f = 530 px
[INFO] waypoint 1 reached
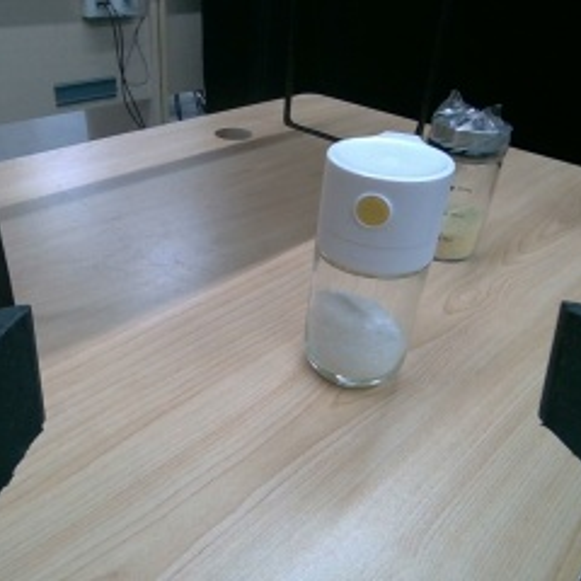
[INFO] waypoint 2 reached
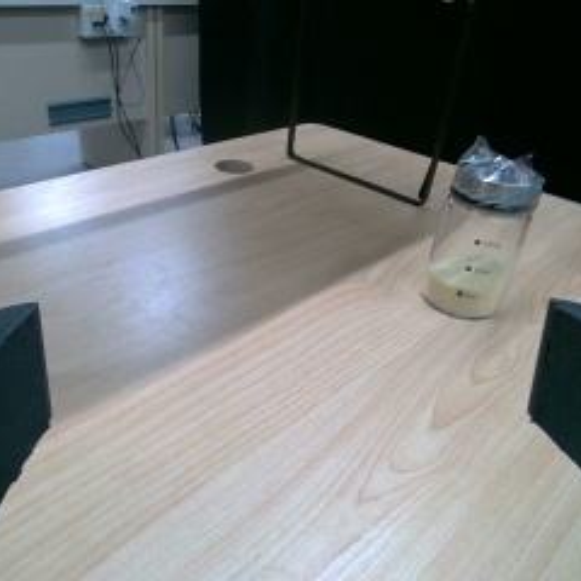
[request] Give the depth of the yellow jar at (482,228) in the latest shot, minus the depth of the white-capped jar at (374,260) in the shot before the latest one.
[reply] 14.1 cm
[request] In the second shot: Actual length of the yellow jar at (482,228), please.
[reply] About 13.7 cm
